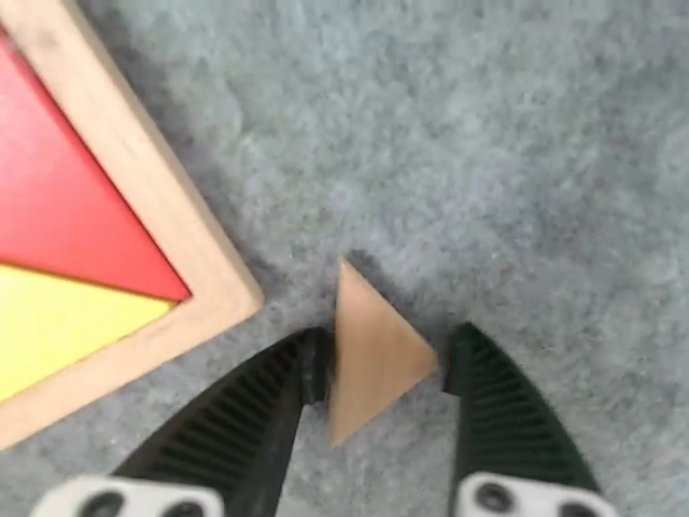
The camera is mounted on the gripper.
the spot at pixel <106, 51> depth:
3.4 in
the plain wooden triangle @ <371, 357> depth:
4.4 in
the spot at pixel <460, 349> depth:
4.3 in
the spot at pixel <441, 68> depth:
3.8 in
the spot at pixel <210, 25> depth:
3.5 in
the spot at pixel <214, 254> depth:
3.7 in
